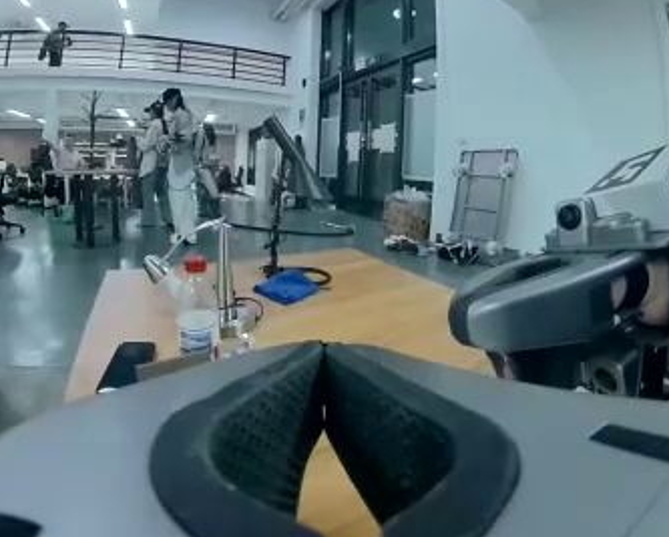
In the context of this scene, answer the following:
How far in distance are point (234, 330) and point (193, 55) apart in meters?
6.335

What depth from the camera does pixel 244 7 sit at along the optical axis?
15.285 ft

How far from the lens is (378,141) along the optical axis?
15.191 feet

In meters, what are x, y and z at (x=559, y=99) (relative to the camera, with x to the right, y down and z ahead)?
(2.081, -1.413, 2.111)

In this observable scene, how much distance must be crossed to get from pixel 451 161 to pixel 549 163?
111.3 centimetres

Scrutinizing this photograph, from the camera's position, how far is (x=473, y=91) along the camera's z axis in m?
2.785

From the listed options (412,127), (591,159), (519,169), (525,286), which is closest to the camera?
(525,286)

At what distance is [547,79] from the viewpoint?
7.005 feet

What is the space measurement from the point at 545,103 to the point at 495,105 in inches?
21.10

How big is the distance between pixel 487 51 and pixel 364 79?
100.59 inches

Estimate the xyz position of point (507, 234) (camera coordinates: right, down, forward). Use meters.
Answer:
(1.724, -0.284, 2.813)

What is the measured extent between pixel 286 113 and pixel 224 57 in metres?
1.780

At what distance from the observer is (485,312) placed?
143 mm

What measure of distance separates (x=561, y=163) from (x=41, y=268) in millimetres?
4584

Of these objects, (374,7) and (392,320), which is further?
(374,7)

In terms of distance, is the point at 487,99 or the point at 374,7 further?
the point at 374,7

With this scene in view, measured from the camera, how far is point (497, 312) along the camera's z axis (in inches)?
5.55

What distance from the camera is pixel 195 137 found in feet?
8.468

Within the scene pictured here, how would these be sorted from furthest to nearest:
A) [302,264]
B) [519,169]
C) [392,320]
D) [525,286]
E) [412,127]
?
[412,127] → [519,169] → [302,264] → [392,320] → [525,286]

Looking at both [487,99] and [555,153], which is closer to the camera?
[555,153]

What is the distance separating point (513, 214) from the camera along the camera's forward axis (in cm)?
273.1

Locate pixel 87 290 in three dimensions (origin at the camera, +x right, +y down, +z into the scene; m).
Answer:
(-1.738, 0.237, 1.820)

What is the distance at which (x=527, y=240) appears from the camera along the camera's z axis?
2652mm
